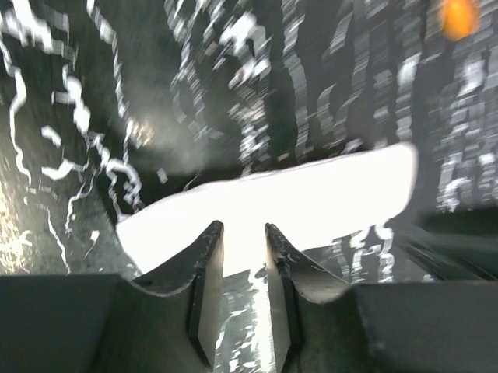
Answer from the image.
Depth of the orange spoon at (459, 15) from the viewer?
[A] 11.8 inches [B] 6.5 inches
A
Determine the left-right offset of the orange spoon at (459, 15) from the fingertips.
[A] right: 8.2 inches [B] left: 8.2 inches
A
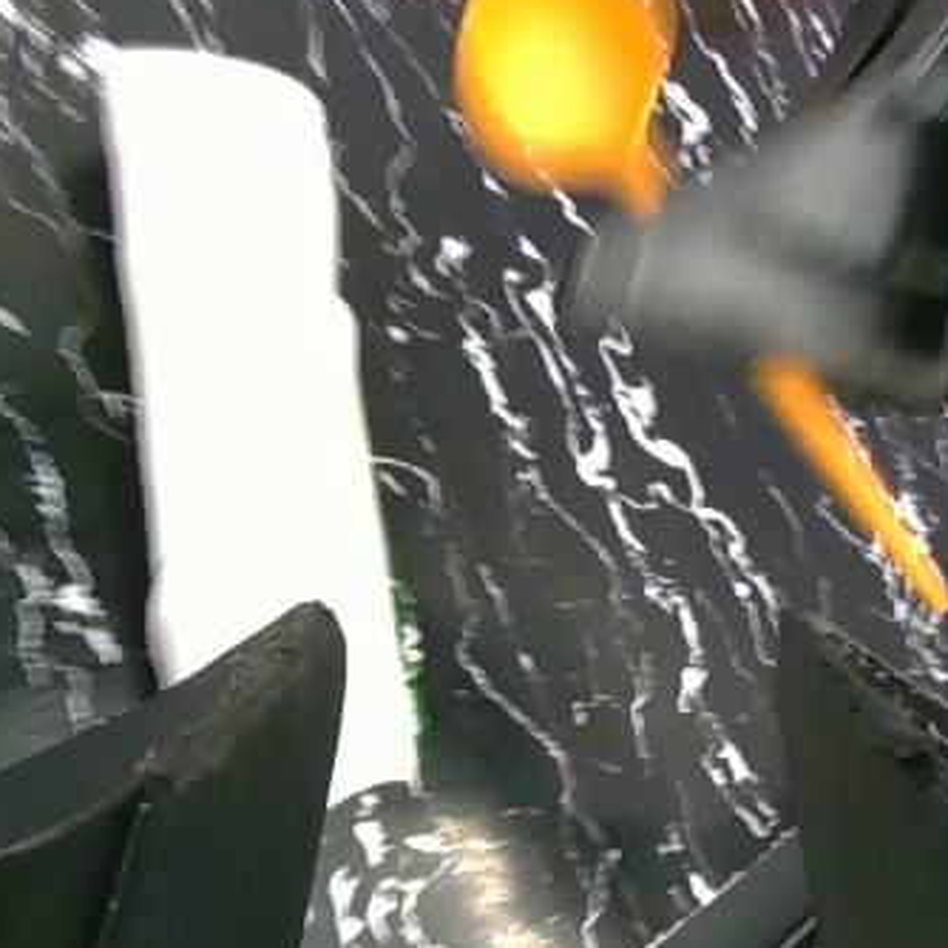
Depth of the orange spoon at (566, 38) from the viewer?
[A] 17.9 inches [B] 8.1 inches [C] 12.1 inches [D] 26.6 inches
B
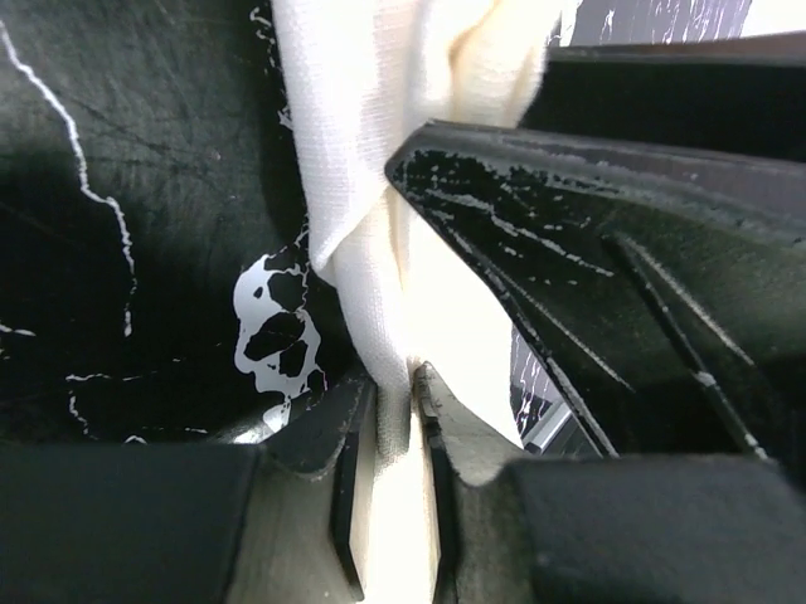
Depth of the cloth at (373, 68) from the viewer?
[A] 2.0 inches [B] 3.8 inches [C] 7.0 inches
B
